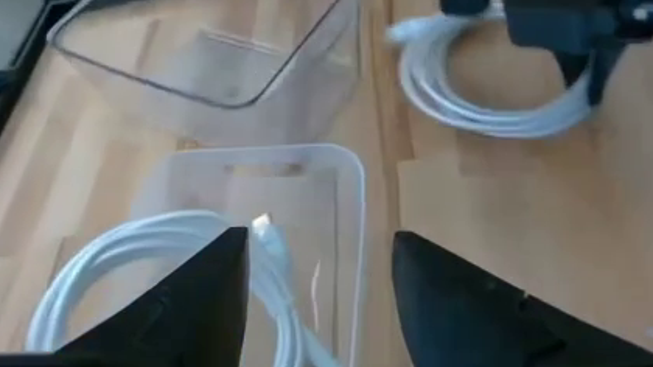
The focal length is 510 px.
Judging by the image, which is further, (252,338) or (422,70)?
(422,70)

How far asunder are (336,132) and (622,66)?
222 mm

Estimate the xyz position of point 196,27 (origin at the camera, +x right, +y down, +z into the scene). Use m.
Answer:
(-0.146, -0.175, 0.546)

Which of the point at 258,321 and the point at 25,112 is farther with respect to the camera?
the point at 25,112

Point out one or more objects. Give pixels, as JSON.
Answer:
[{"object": "clear bin", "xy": [349, 190]}]

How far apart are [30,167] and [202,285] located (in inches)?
18.57

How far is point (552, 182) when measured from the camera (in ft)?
1.161

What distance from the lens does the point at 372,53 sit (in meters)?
0.462

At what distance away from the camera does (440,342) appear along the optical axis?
0.085 m

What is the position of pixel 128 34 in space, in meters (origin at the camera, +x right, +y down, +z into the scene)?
(-0.233, -0.174, 0.563)

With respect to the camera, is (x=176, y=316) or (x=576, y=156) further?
(x=576, y=156)

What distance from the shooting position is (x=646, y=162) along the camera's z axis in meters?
0.350

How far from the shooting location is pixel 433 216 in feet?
1.164

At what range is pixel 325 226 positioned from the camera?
1.200 ft

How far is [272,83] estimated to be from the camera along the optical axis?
0.453m

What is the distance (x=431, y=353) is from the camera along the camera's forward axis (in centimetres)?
8.9

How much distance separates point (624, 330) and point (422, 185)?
0.474ft

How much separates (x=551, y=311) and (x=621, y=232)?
29.1 centimetres
